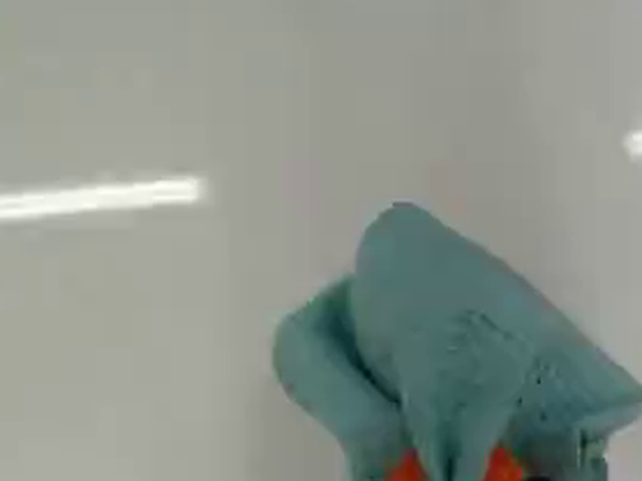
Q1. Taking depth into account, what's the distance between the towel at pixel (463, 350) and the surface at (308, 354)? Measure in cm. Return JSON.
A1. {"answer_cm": 6.6}

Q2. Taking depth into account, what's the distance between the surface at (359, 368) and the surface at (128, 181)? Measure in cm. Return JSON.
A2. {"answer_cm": 23.4}

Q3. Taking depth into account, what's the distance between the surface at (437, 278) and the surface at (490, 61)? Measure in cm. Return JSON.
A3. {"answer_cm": 21.1}

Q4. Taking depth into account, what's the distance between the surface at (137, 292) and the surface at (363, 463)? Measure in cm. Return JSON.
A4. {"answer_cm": 22.8}

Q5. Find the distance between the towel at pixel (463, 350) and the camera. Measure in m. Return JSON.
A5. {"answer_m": 0.180}

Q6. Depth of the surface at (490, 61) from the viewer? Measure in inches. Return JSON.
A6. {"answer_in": 14.3}

